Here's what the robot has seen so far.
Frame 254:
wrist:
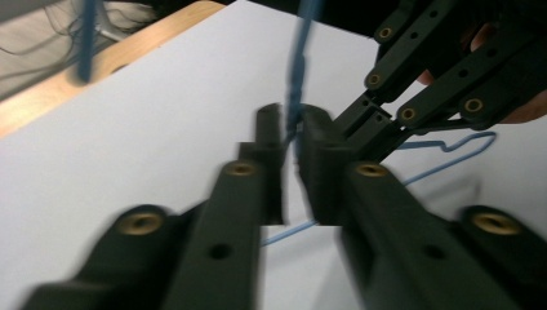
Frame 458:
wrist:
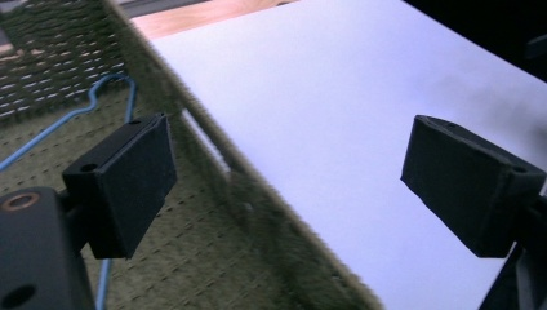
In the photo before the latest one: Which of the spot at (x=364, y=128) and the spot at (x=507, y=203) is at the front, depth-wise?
spot at (x=364, y=128)
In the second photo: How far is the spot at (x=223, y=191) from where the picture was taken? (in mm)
243
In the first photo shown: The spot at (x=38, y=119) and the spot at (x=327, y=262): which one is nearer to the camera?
spot at (x=327, y=262)
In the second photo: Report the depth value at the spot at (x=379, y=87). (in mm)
429
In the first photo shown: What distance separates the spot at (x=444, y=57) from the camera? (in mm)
125
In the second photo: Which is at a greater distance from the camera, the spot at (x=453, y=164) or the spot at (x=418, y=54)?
spot at (x=418, y=54)
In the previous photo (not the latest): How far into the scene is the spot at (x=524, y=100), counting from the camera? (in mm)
96
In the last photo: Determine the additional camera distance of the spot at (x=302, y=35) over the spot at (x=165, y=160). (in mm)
388
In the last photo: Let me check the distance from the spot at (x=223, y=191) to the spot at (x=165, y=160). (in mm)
154
